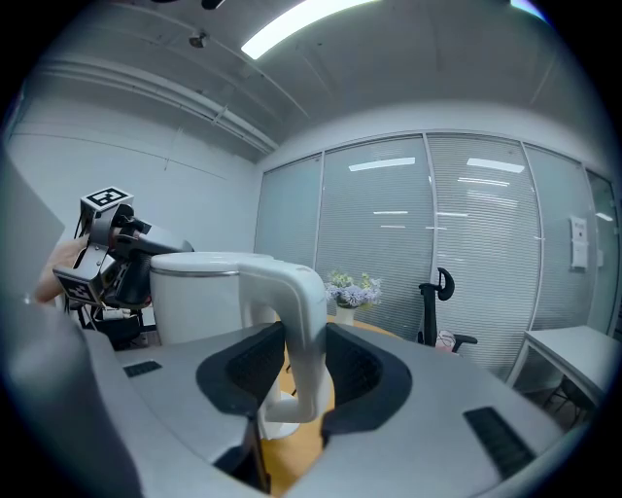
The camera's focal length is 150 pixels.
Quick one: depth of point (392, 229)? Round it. 115 centimetres
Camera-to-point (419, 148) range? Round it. 101 centimetres
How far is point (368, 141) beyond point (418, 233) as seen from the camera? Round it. 24 centimetres
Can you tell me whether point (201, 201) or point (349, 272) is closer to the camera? point (349, 272)
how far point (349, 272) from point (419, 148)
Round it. 137 centimetres
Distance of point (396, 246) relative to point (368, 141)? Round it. 112 centimetres
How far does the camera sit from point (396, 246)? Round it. 113 centimetres
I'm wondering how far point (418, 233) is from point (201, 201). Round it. 242 centimetres
